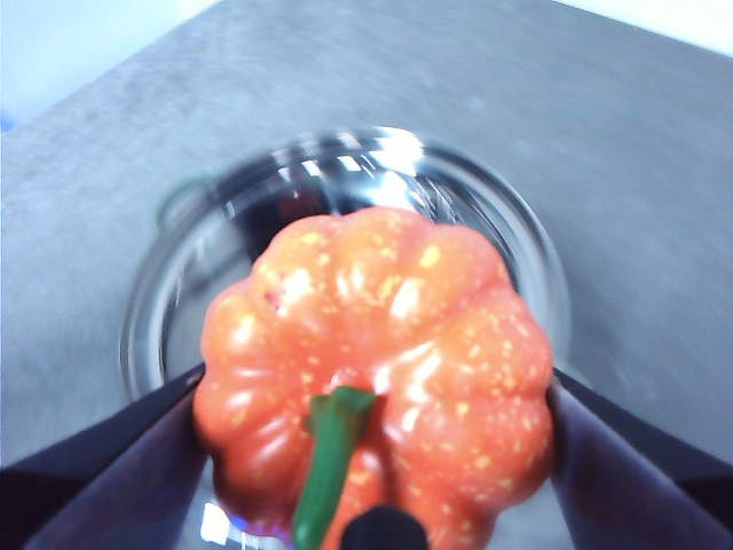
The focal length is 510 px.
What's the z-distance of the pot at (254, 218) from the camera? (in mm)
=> 345 millimeters.
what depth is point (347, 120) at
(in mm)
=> 561 millimeters.
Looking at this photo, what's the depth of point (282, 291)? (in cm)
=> 10.5 centimeters.
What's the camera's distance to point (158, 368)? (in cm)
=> 28.5 centimeters.
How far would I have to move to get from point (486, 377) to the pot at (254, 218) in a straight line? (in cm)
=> 27.2 centimeters.
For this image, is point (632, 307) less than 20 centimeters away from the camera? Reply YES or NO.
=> NO.
